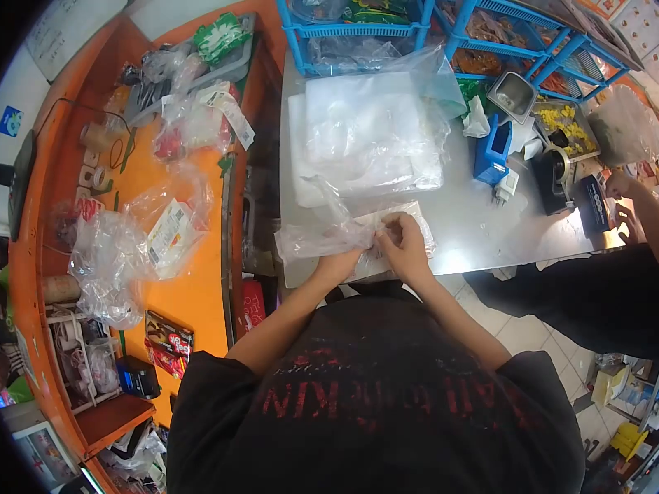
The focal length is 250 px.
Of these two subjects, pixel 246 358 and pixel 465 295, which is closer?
pixel 246 358

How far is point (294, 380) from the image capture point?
20.2cm

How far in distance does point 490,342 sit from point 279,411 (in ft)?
0.974

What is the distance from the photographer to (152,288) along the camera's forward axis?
550 mm

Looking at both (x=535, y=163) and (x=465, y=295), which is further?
(x=465, y=295)

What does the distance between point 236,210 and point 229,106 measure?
0.260 meters

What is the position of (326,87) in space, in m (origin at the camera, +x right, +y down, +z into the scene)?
(-0.015, -0.361, 0.495)

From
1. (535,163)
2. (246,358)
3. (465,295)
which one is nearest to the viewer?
(246,358)

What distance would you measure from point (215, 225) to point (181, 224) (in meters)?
0.083

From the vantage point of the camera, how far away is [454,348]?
22.4cm

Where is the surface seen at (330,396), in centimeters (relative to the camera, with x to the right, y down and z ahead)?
(-0.2, 12.3, 18.4)

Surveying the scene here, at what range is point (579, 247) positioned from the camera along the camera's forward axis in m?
0.427

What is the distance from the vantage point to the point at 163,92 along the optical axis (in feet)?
1.861

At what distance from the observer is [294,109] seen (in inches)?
20.44

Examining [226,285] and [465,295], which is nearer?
[226,285]

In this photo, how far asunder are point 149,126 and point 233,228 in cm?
49.7

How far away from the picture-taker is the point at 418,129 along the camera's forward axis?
1.524 feet

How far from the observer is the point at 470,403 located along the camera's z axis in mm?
158

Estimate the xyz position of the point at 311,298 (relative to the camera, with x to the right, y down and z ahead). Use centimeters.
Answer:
(-2.8, 7.8, 37.9)

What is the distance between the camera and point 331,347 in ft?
0.821

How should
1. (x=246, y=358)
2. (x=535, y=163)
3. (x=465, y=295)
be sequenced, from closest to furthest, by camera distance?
(x=246, y=358) < (x=535, y=163) < (x=465, y=295)

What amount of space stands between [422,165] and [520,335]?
1.243 meters

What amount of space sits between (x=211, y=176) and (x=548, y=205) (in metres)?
0.829
